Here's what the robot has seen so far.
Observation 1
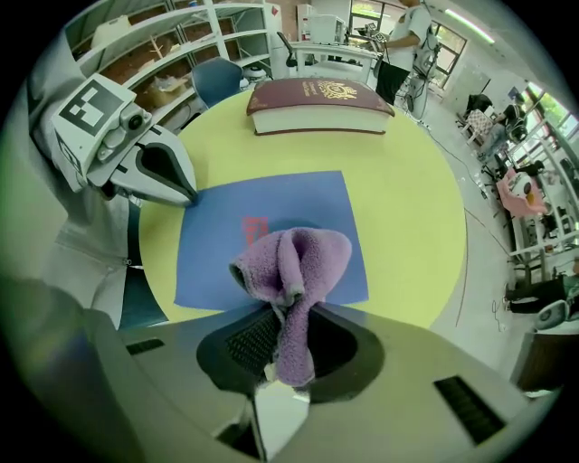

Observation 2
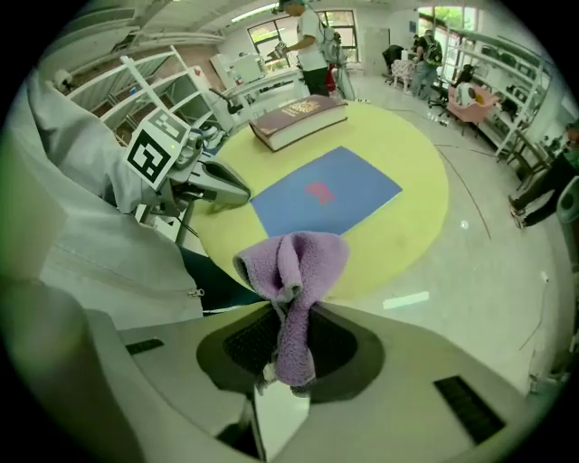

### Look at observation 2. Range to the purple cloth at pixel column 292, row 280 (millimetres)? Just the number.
91

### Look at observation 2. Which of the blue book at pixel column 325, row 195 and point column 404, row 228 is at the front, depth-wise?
point column 404, row 228

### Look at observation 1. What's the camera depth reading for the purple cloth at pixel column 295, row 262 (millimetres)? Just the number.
108

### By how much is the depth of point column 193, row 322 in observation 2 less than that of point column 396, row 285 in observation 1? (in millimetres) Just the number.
66

